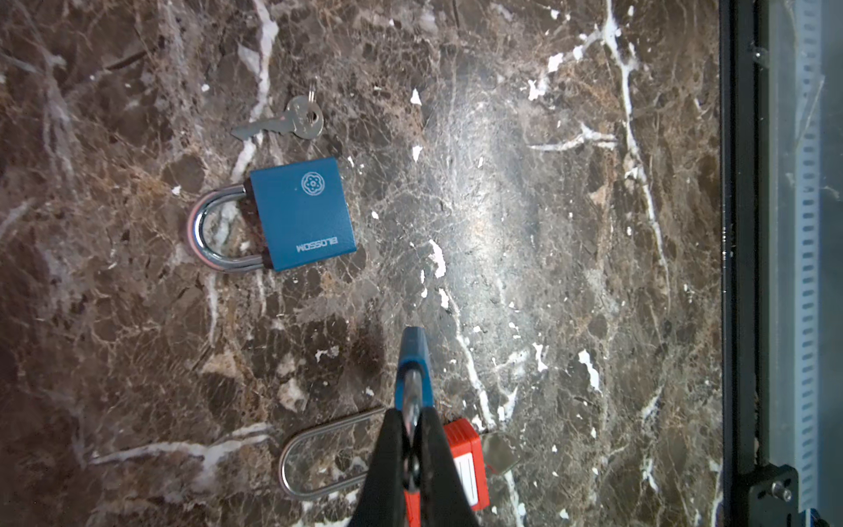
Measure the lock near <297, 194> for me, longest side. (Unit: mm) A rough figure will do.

roughly 70 mm

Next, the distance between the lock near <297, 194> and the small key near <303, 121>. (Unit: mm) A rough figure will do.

roughly 39 mm

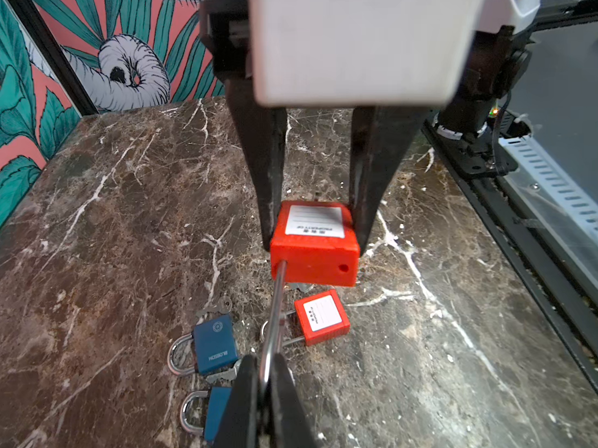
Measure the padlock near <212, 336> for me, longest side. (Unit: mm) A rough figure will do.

roughly 76 mm

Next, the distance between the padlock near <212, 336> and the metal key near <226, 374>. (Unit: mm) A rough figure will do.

roughly 35 mm

